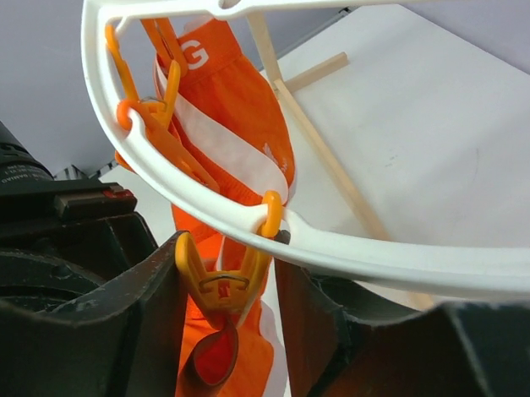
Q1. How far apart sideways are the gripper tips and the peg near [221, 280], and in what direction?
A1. Left 3 millimeters.

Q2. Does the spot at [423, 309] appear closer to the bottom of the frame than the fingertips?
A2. Yes.

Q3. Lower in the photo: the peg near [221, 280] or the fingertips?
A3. The peg near [221, 280].

